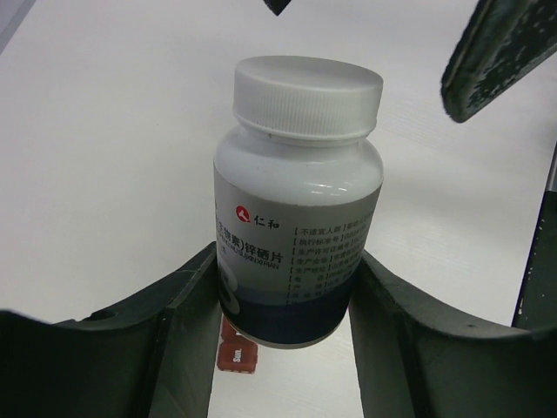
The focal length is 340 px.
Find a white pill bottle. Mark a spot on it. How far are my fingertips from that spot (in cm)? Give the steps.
Where the fingertips would meet: at (285, 253), depth ≈ 14.9 cm
White pill bottle: at (298, 170), depth ≈ 8.1 cm
Ahead = object depth − fingertip depth = 8.1 − 14.9 = -6.8 cm
Right of the fingertips ≈ 0.3 cm
Down from the fingertips ≈ -2.8 cm
Straight-line distance = √(ahead² + right² + down²) = √((-6.8)² + 0.3² + (-2.8)²) = 7.4 cm
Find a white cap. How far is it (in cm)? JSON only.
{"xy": [300, 97], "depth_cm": 7.4}
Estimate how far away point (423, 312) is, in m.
0.08
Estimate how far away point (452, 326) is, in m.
0.07
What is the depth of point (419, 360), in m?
0.06
